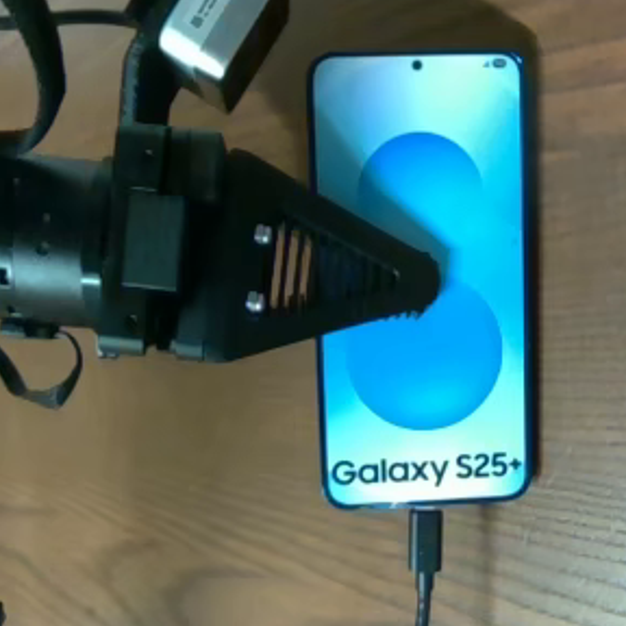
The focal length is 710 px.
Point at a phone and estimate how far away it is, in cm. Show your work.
Location: (418, 116)
Edges: (418, 54), (433, 504)
Size in the image = √((433 − 418)² + (504 − 54)²) = 450 px
Actual size ≈ 15.8 cm
Depth = focal length × actual size ÷ size in the image = 710 × 15.8 ÷ 450 = 24.9 cm
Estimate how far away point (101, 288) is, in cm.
21.0
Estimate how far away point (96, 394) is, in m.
0.49
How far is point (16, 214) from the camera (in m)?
0.21
